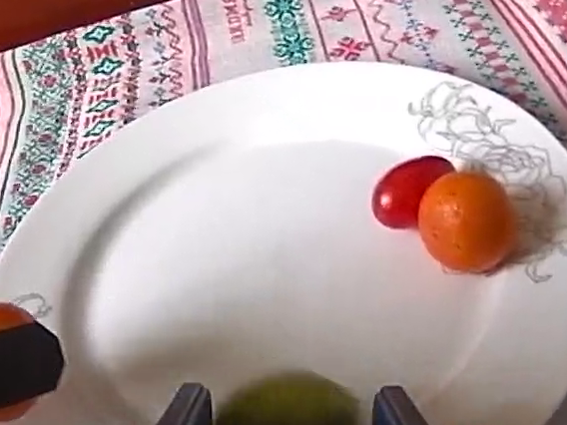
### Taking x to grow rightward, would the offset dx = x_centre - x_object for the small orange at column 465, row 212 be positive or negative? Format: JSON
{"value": "negative"}

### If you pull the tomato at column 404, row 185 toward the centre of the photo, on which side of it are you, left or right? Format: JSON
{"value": "left"}

